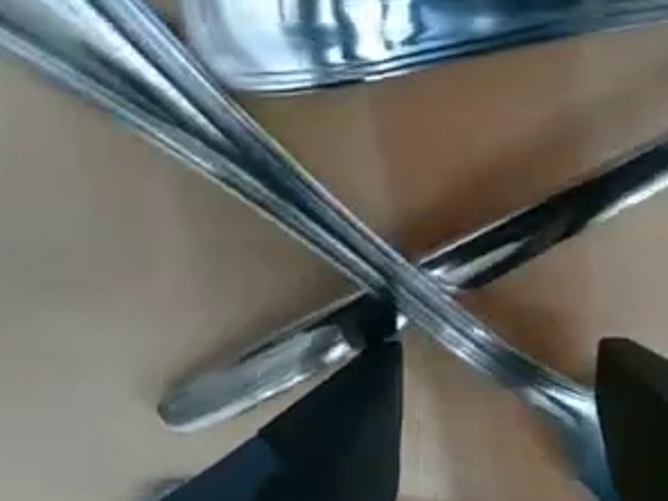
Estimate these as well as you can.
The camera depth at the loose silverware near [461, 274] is 10.5 cm.
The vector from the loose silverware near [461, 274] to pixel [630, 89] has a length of 3.5 cm.
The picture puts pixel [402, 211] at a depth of 10.2 cm.
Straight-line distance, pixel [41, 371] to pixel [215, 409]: 2.6 cm.
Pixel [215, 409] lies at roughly 11.5 cm from the camera.
